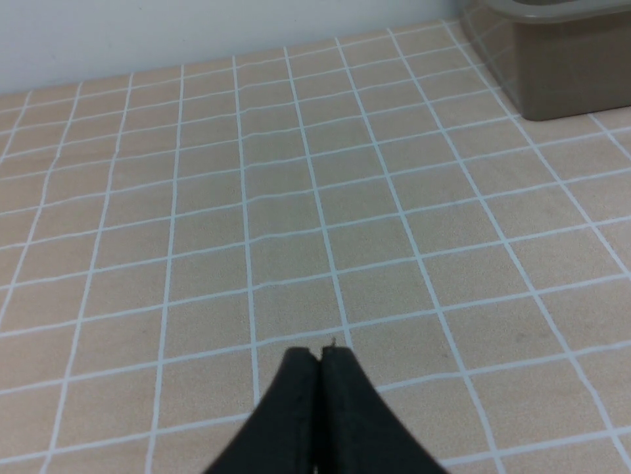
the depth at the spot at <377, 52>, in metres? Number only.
0.518
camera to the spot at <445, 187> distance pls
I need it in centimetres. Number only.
36.9
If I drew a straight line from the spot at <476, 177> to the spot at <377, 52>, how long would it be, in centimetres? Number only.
19.5
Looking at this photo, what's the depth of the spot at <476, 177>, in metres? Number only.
0.373
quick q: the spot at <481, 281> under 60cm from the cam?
yes
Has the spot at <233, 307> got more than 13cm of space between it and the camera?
yes
